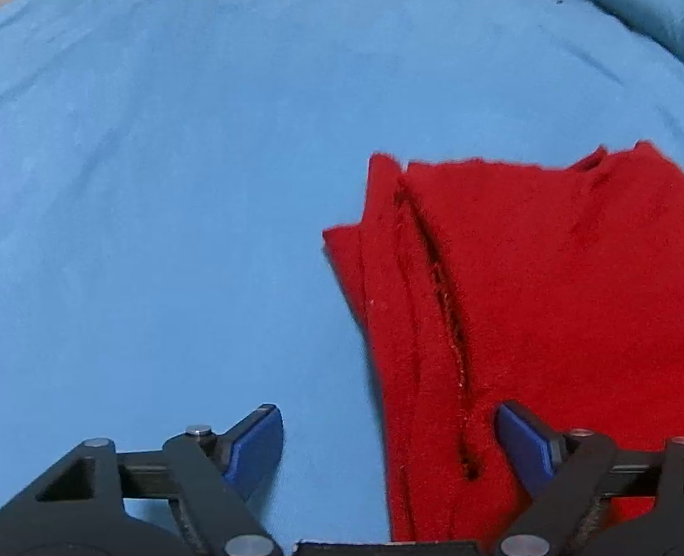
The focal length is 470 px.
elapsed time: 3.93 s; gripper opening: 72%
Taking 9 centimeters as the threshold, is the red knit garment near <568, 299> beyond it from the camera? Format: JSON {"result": true}
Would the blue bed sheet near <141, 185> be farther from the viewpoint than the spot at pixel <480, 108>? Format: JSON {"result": false}
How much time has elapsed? The elapsed time is 3.93 s.
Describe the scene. A folded piece of cloth lies on a smooth fabric surface, towards the right side of the view. Two gripper fingers reach in from the bottom edge, with one of them over the cloth.
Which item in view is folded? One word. Cloth
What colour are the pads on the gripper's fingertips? The pads on the gripper's fingertips are dark blue.
